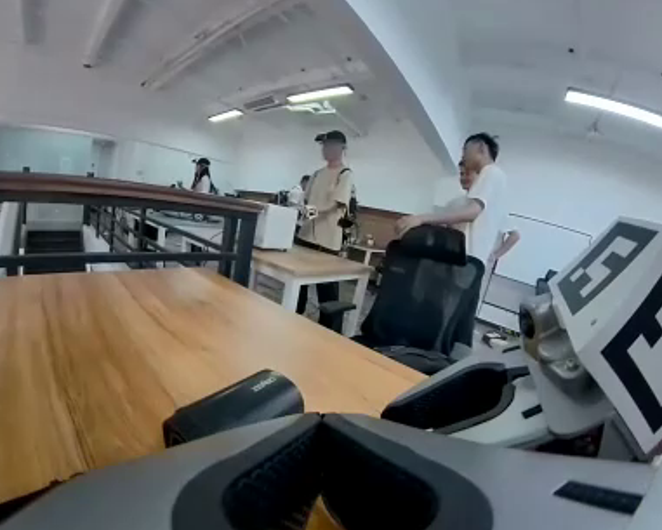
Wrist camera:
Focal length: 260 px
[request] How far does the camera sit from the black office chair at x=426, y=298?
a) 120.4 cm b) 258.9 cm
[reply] a) 120.4 cm
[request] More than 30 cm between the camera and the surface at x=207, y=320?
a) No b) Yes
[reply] b) Yes
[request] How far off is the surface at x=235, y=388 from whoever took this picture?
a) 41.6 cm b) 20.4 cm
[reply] b) 20.4 cm
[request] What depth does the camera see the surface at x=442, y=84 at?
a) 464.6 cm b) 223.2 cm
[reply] b) 223.2 cm
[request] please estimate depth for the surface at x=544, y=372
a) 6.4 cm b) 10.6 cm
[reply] b) 10.6 cm
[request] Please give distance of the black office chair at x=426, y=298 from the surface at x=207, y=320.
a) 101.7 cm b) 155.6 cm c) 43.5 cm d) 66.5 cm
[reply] a) 101.7 cm
